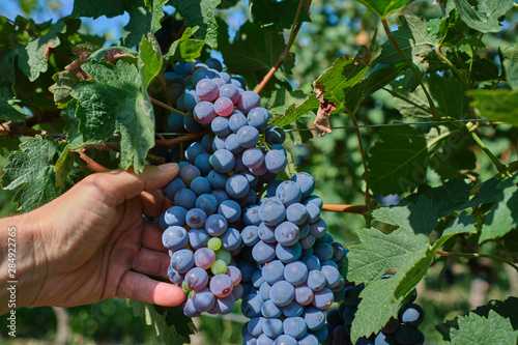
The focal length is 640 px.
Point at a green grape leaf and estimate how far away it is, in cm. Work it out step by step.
Position in the image: (373, 270)
Endpoints: (354, 342), (399, 228)
Span in the image = sqrt((399 - 354)**2 + (342 - 228)**2) = 123 px
True span ~ 8.5 cm
Depth = focal length * true span / span in the image = 640 * 8.5 / 123 = 44.2 cm
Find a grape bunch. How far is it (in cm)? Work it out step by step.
Position in the image: (243, 223)
Endpoints: (190, 63), (291, 343)
Span in the image = sqrt((291 - 190)**2 + (343 - 63)**2) = 298 px
True span ~ 20.9 cm
Depth = focal length * true span / span in the image = 640 * 20.9 / 298 = 44.9 cm
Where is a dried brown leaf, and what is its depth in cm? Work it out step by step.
Position in the image: (322, 111)
Endpoints: (320, 85), (325, 133)
Span in the image = sqrt((325 - 320)**2 + (133 - 85)**2) = 48 px
True span ~ 3.6 cm
Depth = focal length * true span / span in the image = 640 * 3.6 / 48 = 48.0 cm
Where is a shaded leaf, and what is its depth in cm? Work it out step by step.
Position in the image: (116, 110)
Endpoints: (93, 61), (143, 168)
Span in the image = sqrt((143 - 93)**2 + (168 - 61)**2) = 118 px
True span ~ 8.0 cm
Depth = focal length * true span / span in the image = 640 * 8.0 / 118 = 43.4 cm
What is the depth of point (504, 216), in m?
0.38
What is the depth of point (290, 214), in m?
0.43
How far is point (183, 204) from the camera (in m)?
0.45
